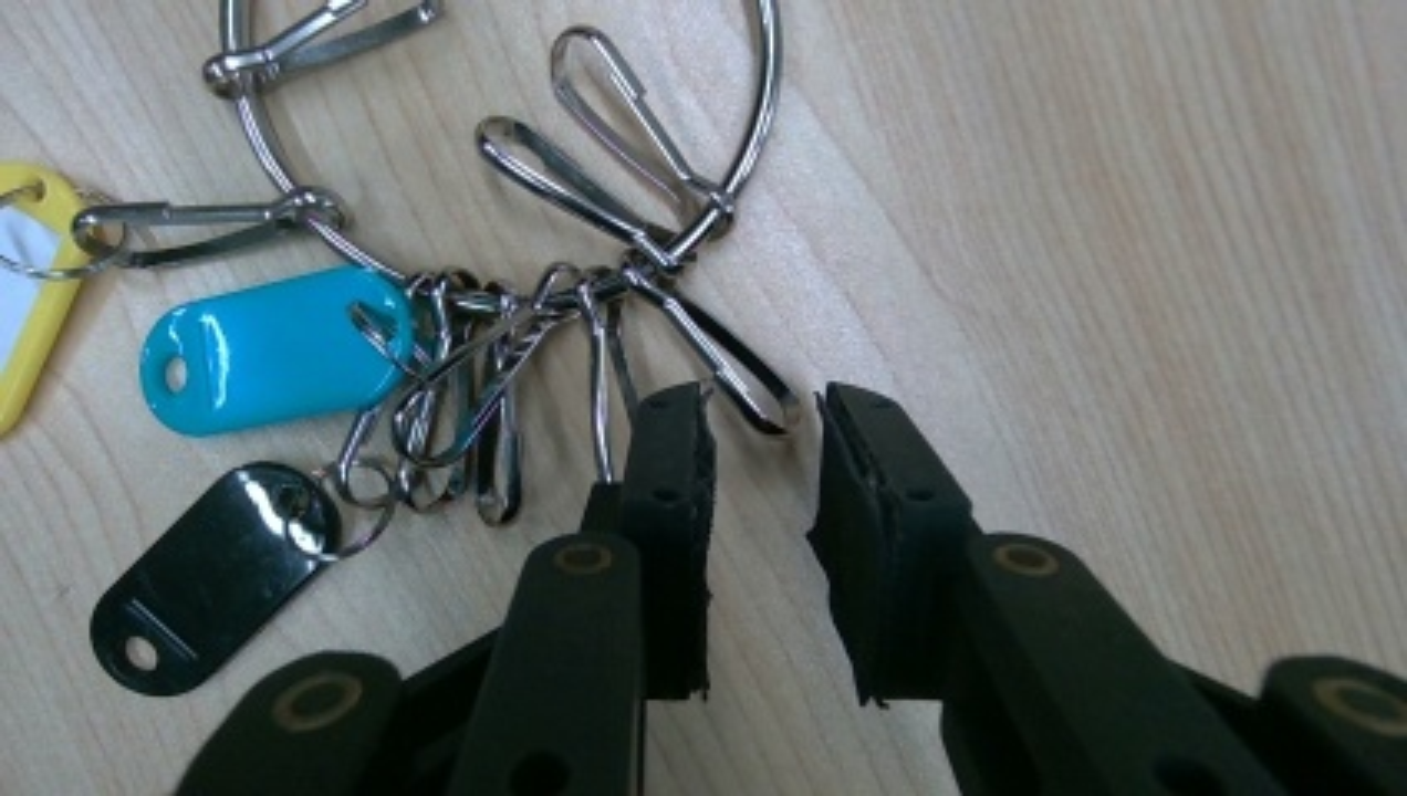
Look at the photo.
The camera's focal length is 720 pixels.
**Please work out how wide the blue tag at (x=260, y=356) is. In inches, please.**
Around 0.8 inches across.

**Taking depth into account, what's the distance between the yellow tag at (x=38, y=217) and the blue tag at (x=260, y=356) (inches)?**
Estimated: 1.6 inches.

